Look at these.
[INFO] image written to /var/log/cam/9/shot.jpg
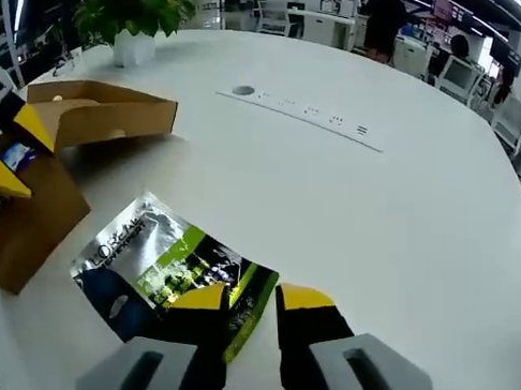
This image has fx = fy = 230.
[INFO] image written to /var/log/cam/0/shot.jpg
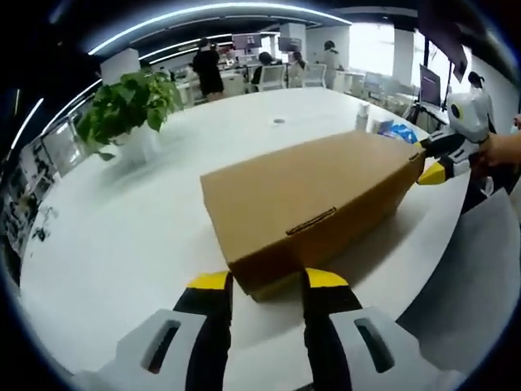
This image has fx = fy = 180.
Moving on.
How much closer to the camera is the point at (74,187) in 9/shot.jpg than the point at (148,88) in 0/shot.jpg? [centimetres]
19.6 cm
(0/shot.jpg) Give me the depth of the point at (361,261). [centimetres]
20.1 cm
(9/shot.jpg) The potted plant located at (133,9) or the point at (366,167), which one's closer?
The point at (366,167)
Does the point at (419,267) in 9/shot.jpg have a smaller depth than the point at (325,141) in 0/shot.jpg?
Yes
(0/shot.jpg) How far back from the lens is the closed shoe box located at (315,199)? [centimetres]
12.3 cm
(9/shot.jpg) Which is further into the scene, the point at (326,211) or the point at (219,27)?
The point at (219,27)
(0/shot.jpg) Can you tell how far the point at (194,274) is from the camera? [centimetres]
21.5 cm
